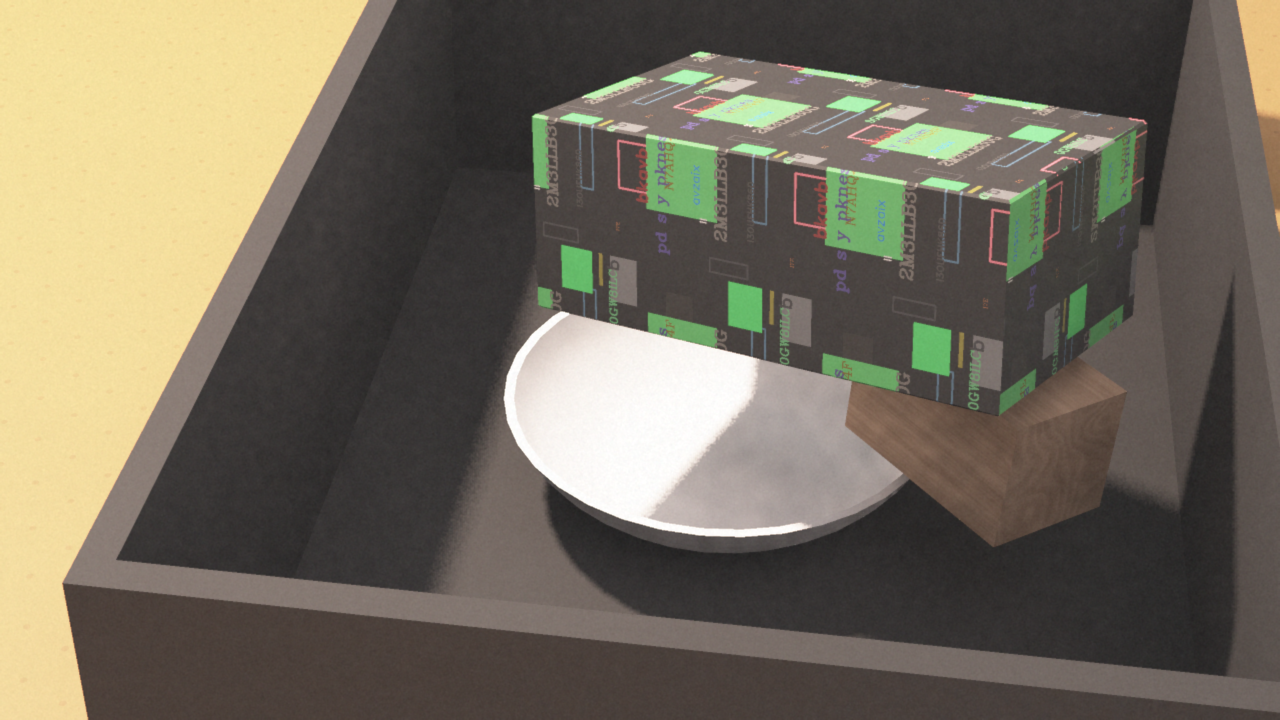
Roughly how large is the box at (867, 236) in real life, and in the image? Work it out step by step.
Actual size ≈ 18.4 cm
Opposite edges: (535, 185), (1135, 278)
Size in pixels = √((1135 − 535)² + (278 − 185)²) = 607 px
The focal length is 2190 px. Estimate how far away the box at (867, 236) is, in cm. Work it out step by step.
Depth = focal length × actual size / size in pixels = 2190 × 18.4 / 607 = 66.4 cm
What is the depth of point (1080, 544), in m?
0.711
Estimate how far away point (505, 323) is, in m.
0.807
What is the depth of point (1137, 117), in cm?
84.0
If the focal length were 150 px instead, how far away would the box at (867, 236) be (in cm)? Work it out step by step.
Depth = focal length × actual size / size in pixels = 150 × 18.4 / 607 = 4.5 cm
